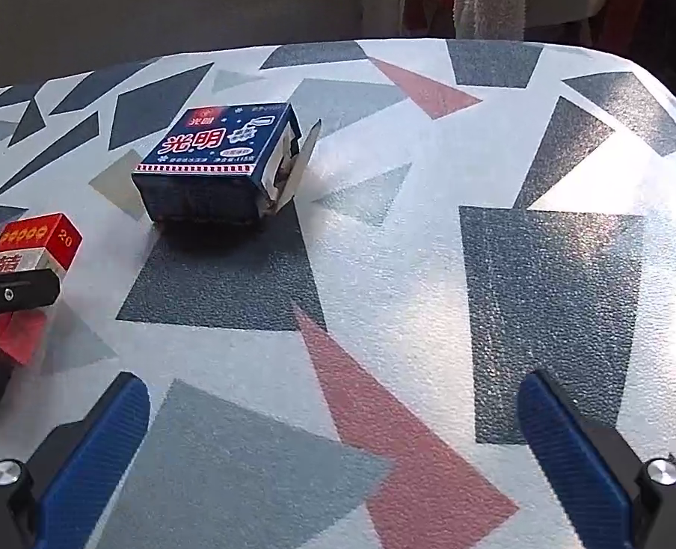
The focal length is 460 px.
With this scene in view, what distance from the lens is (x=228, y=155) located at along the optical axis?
0.828 ft

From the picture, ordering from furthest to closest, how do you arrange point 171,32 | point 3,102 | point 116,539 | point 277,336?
point 171,32 > point 3,102 > point 277,336 > point 116,539

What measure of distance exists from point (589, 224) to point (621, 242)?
0.89 inches

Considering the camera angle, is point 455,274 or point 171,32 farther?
point 171,32

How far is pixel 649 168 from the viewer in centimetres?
26.6

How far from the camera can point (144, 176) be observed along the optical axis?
256 millimetres

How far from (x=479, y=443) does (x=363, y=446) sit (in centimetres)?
4.8

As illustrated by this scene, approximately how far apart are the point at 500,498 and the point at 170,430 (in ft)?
0.47

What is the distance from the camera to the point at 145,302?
0.794 ft

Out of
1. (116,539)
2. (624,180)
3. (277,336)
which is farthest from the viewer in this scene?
(624,180)

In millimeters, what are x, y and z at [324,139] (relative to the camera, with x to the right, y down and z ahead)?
(-10, -97, 322)

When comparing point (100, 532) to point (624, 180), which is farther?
point (624, 180)

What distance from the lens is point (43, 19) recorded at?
860mm

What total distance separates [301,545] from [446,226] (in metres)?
0.18

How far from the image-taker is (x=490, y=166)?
0.925ft

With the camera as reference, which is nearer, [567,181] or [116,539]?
[116,539]

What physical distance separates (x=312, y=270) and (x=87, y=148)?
275 mm

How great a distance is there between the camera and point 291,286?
0.24 meters

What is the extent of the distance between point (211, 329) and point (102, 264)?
0.10 meters

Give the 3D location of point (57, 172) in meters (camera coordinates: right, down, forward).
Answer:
(-0.251, -0.088, 0.350)

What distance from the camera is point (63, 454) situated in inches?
2.96

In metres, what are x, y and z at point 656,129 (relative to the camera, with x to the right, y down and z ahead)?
(0.262, -0.115, 0.297)

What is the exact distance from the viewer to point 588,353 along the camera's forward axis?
0.19 metres
